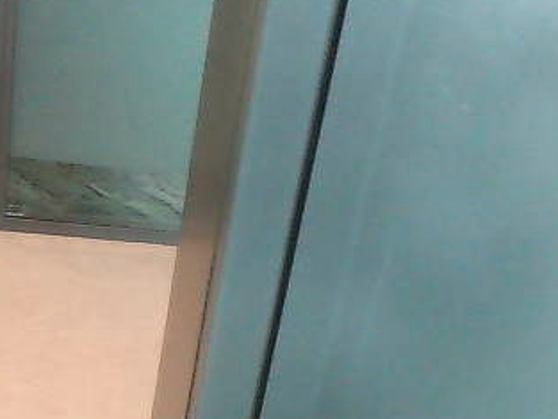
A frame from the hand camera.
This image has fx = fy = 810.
### Camera-to-point (291, 154) range?
298 mm

### Compute the depth of point (344, 189) in camera coordinates.
310 mm

### What's the camera's distance to point (453, 41)?
305 mm

### Going by depth from the camera, is point (111, 243) the nearer one relative to point (336, 362)?
No

### How far is point (453, 41) away from point (344, 189)?
68 mm

### Work out how far point (446, 314) is from the camera's viewpoint.
350 mm

